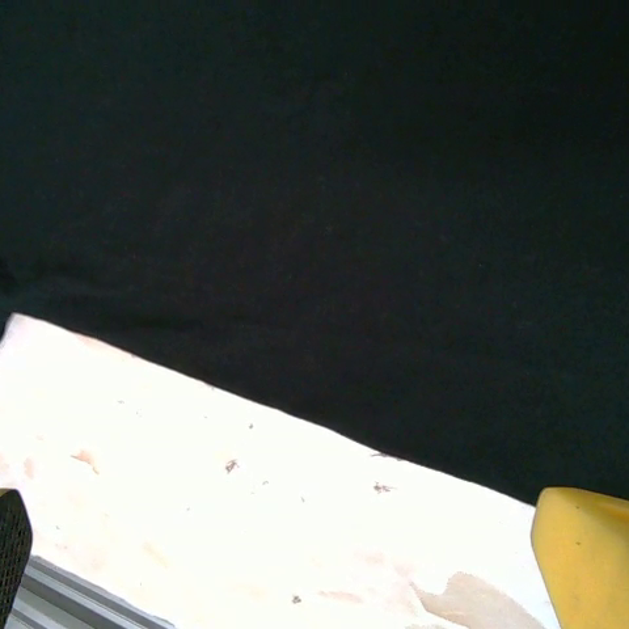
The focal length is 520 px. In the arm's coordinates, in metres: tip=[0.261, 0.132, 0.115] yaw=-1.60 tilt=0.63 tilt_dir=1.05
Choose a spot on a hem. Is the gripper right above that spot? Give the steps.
Hem: at (295, 402)
Going straight down, the gripper lands at: (439, 379)
Gap right in the image ~ -0.057 m
Gap up in the image ~ -0.019 m
Image right, in the arm's axes = (cos(yaw), sin(yaw)) = (cos(-1.60), sin(-1.60)) = (-0.029, -1.000)
Image up, in the arm's axes = (-sin(yaw), cos(yaw)) = (1.000, -0.029)
Move = gap right * image right + gap up * image up = -0.057 * (-0.029, -1.000) + (-0.019) * (1.000, -0.029) = (-0.017, 0.058) m
Goal = tip + move = (0.261, 0.132) + (-0.017, 0.058) = (0.244, 0.190) m
Length of the move = sqrt((-0.017)**2 + 0.058**2) = 0.060 m
Lined up (within 0.02 m)? 0.060 >= 0.02, so no
